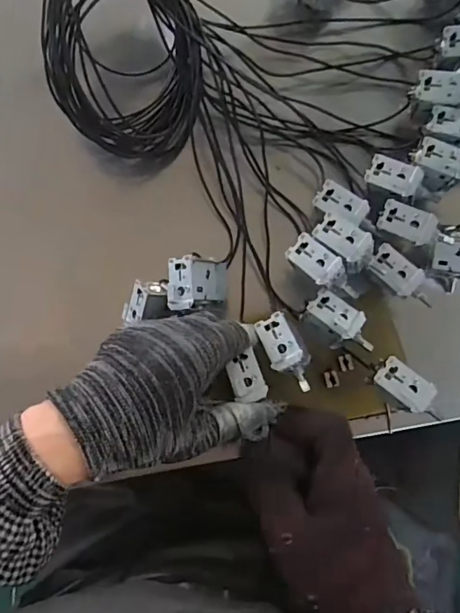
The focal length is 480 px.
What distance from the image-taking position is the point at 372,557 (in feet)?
0.975

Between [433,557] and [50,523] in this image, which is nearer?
[50,523]

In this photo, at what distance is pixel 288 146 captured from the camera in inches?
17.03

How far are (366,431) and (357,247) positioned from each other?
16.3 centimetres

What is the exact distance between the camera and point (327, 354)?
0.393 m

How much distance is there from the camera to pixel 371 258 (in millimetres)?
344

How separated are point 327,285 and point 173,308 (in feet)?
0.367

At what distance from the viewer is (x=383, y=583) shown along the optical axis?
0.294 metres

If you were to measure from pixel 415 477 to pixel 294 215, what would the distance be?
260mm

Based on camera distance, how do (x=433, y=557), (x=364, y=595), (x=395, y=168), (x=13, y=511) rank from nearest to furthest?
(x=13, y=511), (x=364, y=595), (x=395, y=168), (x=433, y=557)

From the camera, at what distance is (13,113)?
48.4 centimetres

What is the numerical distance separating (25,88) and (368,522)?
49.1 cm

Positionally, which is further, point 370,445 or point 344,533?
point 370,445

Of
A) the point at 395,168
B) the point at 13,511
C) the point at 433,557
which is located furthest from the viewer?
the point at 433,557

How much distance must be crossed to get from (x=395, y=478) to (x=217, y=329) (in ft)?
0.825

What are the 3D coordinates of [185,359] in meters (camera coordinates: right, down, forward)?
(-0.026, 0.031, 0.285)

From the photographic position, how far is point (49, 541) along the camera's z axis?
28.5cm

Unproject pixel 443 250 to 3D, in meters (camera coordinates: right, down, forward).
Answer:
(0.168, -0.044, 0.381)

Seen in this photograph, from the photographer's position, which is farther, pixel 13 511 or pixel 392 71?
pixel 392 71

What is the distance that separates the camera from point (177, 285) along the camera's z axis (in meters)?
0.350

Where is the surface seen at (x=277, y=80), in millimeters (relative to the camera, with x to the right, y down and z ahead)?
(43, -205, 438)

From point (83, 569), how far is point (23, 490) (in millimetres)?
214

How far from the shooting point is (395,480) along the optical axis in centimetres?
44.5
